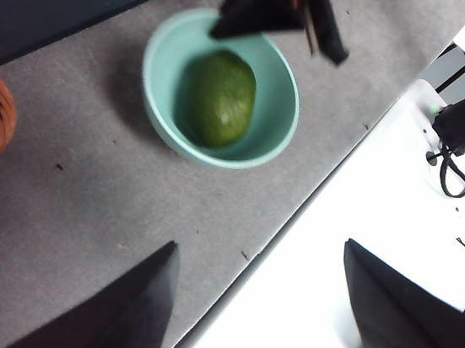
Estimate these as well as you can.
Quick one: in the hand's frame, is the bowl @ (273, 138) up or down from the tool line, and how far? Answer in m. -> down 0.025
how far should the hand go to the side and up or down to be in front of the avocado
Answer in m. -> left 0.034, up 0.012
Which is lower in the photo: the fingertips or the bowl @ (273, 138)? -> the fingertips
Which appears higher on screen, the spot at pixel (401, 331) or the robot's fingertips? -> the robot's fingertips
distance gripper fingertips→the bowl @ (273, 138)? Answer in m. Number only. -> 0.201
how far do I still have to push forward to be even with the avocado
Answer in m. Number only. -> 0.188
